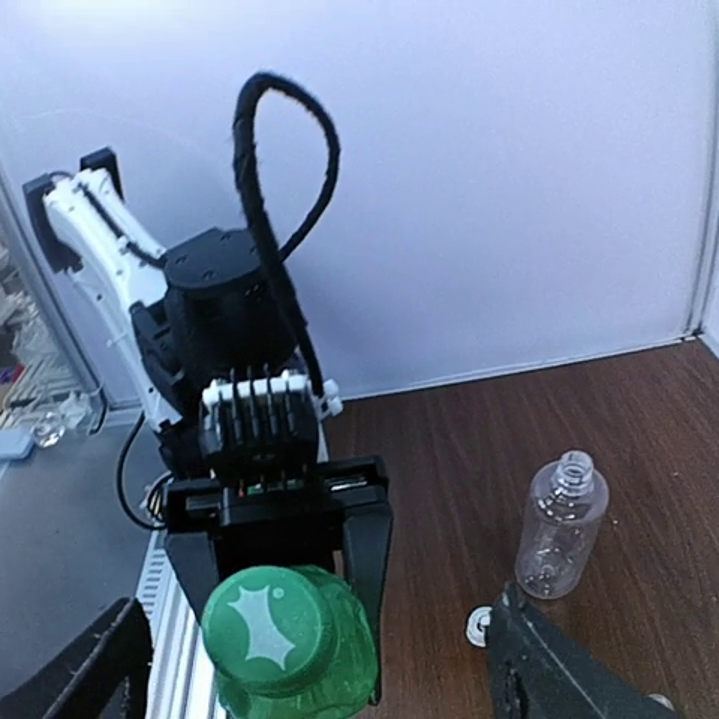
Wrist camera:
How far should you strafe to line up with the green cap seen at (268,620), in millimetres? That's 11 millimetres left.
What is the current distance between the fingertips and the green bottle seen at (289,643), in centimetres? Something like 1 centimetre.
